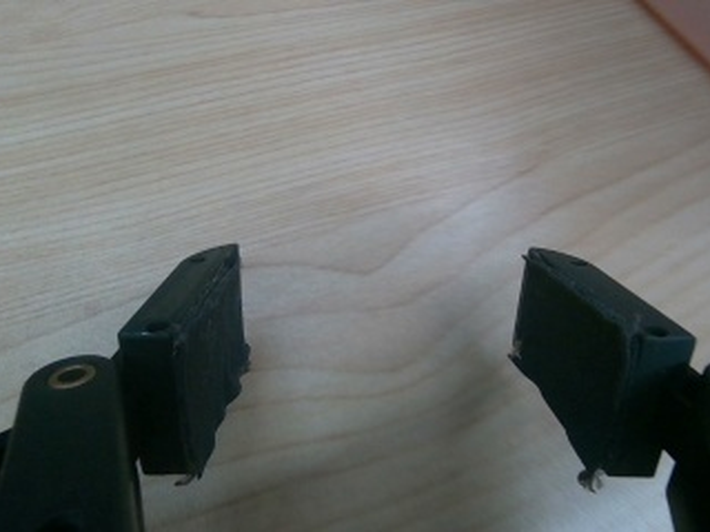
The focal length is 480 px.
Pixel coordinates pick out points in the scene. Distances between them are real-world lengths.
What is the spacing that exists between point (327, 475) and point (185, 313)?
0.05 metres

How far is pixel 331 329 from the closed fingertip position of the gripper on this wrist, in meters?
0.01

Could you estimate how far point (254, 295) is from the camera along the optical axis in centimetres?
11.6

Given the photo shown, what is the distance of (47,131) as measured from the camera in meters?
0.14

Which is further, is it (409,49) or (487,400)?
(409,49)

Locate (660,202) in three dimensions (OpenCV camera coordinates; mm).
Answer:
(85, -18, 136)

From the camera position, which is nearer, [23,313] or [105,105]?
[23,313]

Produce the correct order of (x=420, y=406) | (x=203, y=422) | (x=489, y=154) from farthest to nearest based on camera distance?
(x=489, y=154) → (x=420, y=406) → (x=203, y=422)

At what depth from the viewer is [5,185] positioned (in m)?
0.13

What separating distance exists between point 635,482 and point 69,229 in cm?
14.4

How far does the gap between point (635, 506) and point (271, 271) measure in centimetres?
9.4

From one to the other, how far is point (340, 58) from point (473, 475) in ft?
0.41

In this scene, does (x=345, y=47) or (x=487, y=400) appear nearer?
(x=487, y=400)

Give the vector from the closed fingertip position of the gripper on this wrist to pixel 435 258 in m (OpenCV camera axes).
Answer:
(0.015, -0.010, 0.010)

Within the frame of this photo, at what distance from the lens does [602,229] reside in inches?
5.16

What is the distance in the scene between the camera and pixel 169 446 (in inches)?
2.70

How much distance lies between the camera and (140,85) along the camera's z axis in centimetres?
14.5

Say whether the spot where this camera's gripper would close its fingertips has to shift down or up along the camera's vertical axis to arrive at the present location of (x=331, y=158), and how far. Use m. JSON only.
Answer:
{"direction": "up", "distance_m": 0.038}

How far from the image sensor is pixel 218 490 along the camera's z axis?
0.10 meters

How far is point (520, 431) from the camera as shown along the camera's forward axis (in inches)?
4.18

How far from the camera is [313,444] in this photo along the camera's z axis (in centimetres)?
10.2

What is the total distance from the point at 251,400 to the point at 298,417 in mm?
11

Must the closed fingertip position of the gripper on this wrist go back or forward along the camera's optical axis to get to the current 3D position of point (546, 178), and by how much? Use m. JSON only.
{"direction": "forward", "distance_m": 0.024}

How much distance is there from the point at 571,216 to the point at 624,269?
19mm

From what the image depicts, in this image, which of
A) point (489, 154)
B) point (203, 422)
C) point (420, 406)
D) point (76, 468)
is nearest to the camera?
point (76, 468)

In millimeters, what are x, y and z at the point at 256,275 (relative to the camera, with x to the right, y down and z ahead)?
(-25, 2, 119)

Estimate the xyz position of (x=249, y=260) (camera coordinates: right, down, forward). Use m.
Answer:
(-0.027, -0.001, 0.120)
